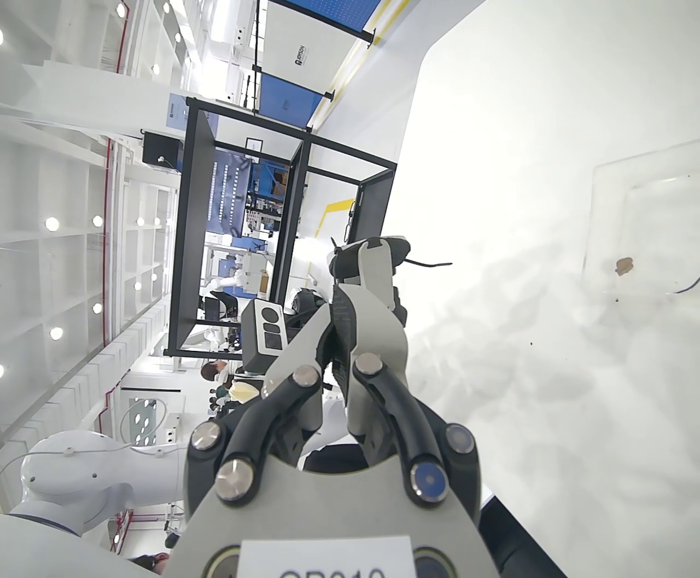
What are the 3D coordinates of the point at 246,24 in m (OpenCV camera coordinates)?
(-1.527, -4.159, 3.846)

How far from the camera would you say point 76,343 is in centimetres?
387.5

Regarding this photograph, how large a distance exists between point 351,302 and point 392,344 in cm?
2.2

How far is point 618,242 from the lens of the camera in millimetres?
197

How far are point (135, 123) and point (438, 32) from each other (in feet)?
12.921

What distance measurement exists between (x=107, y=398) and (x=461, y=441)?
5.824 m

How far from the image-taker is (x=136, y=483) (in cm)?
37.5

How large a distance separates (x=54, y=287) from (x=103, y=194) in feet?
5.402

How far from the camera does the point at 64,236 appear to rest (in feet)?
11.324

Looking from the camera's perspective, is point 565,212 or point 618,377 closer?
point 618,377

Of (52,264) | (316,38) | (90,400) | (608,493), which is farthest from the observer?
(90,400)

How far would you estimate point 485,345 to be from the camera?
0.985 ft

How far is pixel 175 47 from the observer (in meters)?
4.096

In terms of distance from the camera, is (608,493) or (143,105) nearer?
(608,493)

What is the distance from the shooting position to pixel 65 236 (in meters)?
3.469

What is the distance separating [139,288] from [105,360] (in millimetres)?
1571

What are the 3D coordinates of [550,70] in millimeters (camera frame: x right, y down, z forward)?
(230, -241, 264)

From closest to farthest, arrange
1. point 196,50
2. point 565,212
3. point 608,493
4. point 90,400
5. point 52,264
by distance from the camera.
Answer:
point 608,493 < point 565,212 < point 52,264 < point 90,400 < point 196,50

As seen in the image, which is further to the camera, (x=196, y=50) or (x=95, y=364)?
(x=196, y=50)

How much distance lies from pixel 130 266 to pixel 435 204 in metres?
5.875

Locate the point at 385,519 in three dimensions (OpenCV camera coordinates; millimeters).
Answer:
(9, 47, 53)

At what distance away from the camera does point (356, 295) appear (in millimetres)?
105

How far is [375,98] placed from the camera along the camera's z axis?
2.377m
